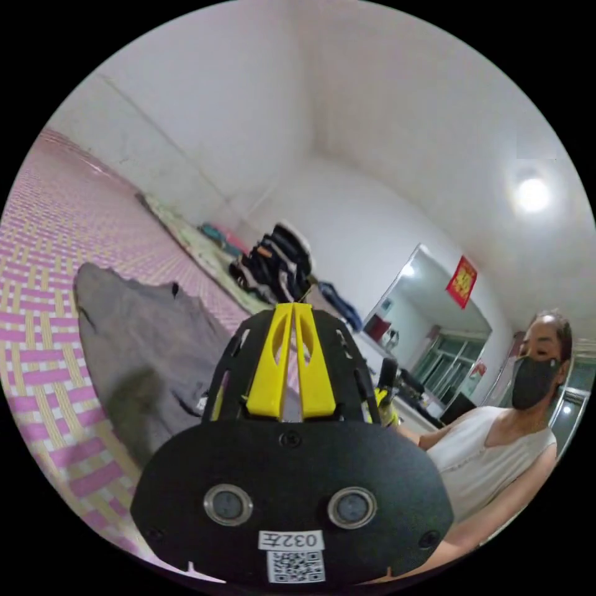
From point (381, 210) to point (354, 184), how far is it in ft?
2.071

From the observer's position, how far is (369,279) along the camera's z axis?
2392 millimetres

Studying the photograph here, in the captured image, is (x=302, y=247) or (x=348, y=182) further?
(x=348, y=182)

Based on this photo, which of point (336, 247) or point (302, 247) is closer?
point (302, 247)

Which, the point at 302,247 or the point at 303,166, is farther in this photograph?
the point at 303,166

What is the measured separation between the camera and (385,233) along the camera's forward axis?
234.4 centimetres

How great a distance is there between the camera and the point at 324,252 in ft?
8.065

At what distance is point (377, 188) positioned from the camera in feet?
7.631

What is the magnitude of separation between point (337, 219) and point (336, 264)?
71.4 centimetres

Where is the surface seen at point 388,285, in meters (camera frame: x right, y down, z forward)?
(1.294, -0.293, 2.353)

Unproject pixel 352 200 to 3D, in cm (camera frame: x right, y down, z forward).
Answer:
(81.8, -164.7, 238.9)

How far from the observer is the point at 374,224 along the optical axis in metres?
2.361

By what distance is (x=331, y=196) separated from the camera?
7.960 feet

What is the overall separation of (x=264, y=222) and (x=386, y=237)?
190.0cm

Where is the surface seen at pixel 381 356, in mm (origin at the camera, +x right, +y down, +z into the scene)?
(1183, 736, 2328)

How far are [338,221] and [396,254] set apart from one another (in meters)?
1.006

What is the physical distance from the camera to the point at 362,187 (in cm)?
235.7

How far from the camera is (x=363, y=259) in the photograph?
7.853ft

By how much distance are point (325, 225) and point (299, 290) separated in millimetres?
1486

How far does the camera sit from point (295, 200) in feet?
8.177

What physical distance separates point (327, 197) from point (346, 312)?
227.1 centimetres
